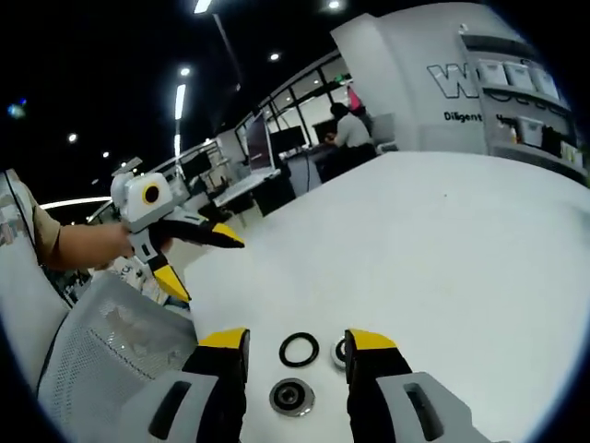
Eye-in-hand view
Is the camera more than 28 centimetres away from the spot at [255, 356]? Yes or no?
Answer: no
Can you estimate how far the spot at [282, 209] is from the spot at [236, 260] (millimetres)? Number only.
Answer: 274
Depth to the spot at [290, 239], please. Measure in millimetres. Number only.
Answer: 453
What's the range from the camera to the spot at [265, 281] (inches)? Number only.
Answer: 13.6
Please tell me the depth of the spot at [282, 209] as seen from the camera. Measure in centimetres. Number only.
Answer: 66.0
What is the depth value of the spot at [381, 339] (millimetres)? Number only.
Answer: 83
